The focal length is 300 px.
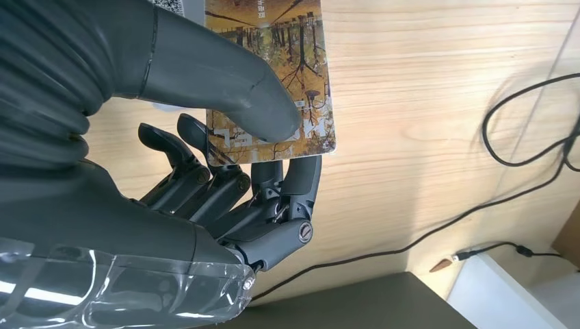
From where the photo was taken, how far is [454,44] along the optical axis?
0.882 feet

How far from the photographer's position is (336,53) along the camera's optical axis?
0.247 meters

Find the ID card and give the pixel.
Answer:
(295, 60)

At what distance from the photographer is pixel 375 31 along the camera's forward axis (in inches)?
9.66

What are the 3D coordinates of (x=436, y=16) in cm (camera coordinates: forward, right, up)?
(25.1, 12.7, 13.0)

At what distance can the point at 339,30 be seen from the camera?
0.238m

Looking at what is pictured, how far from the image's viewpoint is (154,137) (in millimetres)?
164

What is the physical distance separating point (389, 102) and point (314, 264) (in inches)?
8.60

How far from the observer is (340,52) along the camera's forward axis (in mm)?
248

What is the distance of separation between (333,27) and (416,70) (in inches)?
3.70

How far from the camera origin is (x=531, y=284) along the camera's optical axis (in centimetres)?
56.7

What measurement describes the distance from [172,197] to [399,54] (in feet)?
0.736

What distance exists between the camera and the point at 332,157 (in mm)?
301

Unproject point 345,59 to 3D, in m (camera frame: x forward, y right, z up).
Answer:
(0.252, 0.048, 0.093)
